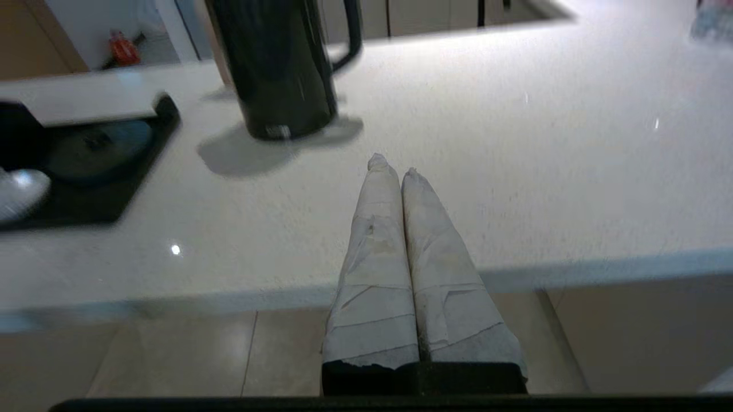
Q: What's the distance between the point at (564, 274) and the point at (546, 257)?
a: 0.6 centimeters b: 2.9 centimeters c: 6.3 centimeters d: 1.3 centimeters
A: b
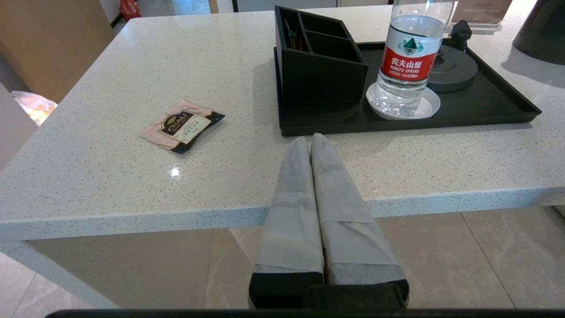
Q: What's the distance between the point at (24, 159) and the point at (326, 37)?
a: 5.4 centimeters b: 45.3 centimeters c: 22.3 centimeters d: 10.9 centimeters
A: b
